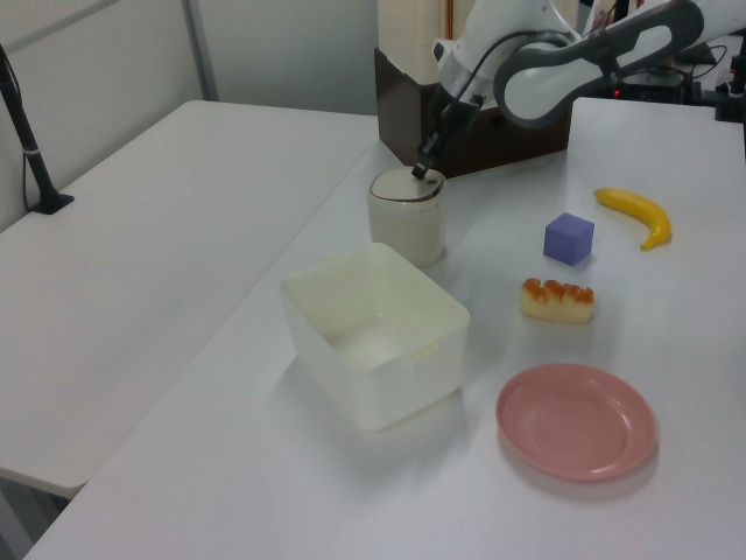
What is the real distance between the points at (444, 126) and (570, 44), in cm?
22.3
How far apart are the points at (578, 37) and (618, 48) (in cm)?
14.0
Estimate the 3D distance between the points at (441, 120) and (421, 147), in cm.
5.1
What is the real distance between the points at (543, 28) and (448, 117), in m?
0.190
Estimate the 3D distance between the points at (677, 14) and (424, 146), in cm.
40.6
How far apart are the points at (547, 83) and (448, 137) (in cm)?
24.9
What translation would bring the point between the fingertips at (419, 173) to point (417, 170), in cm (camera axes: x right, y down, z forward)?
-0.3, -0.1, -1.7
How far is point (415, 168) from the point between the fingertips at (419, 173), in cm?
2.2
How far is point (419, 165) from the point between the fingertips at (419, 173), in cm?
2.9
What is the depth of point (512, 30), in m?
0.964
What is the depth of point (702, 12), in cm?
82.6
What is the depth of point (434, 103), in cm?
109.4
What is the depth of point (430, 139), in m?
1.110
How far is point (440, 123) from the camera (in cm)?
109.5
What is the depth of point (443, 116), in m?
1.086
